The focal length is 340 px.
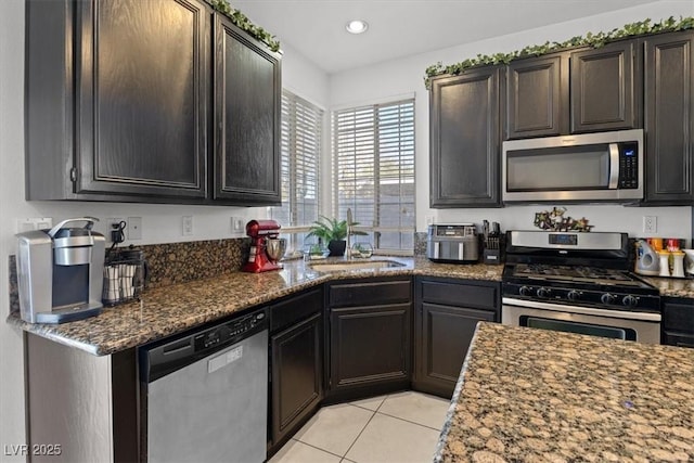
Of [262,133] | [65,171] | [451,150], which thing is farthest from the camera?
[451,150]

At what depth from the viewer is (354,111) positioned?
341cm

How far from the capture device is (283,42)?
2.81 m

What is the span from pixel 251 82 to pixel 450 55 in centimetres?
188

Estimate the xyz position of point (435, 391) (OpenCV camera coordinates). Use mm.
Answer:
(629, 1142, 2396)

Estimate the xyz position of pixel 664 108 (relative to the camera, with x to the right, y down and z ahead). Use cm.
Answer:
(190, -74, 202)

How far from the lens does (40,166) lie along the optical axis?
1.30 meters

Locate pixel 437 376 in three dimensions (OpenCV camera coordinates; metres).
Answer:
(0.63, 1.02, 2.35)

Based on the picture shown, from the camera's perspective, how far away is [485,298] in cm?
220

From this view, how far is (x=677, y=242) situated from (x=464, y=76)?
5.87 ft

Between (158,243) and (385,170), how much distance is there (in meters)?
2.12

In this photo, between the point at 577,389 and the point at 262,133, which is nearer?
the point at 577,389

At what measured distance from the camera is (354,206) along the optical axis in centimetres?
342

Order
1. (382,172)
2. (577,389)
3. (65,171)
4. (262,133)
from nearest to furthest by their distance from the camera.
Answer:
1. (577,389)
2. (65,171)
3. (262,133)
4. (382,172)

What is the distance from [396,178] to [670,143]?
191cm

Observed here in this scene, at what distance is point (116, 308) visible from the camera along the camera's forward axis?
1.41m

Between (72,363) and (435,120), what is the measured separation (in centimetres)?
258

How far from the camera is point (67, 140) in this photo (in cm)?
121

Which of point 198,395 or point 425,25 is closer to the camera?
point 198,395

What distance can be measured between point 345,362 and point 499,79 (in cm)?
228

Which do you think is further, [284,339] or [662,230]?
[662,230]

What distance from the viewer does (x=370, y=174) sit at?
3355 millimetres

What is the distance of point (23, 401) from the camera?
1.34 meters
